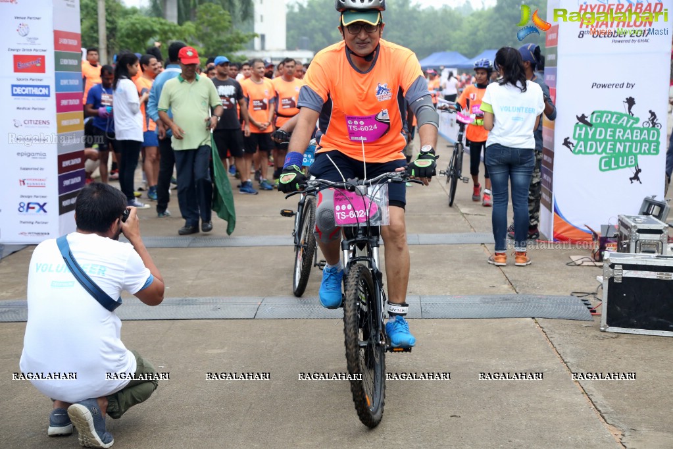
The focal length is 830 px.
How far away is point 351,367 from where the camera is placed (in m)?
3.77

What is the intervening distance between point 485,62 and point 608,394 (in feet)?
24.7

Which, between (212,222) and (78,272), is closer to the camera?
(78,272)

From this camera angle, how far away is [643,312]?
5.50 metres

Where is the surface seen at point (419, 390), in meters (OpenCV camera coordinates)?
(0.46, 0.92, 4.57)

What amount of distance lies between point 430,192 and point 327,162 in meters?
7.98

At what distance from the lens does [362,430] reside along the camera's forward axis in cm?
406

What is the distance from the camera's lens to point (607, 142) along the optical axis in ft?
27.0

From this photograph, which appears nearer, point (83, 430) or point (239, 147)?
point (83, 430)

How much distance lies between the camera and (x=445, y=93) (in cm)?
2853

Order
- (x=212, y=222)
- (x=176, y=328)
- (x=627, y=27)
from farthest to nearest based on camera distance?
(x=212, y=222) → (x=627, y=27) → (x=176, y=328)

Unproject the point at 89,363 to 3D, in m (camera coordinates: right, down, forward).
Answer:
(-1.12, 0.63, 3.74)

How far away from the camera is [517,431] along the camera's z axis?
13.1 feet

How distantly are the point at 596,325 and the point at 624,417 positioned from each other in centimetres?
160

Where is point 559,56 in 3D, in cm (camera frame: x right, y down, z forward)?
(219, -165, 812)

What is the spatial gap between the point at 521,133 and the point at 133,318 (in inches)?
147

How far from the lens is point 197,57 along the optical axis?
933cm

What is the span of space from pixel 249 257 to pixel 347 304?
14.3 ft

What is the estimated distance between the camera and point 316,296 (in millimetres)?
6641

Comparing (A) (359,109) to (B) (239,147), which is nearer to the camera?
(A) (359,109)

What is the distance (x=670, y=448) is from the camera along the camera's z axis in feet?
12.4

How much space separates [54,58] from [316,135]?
3908mm

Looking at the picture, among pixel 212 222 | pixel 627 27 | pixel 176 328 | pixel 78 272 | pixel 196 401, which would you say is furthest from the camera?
pixel 212 222
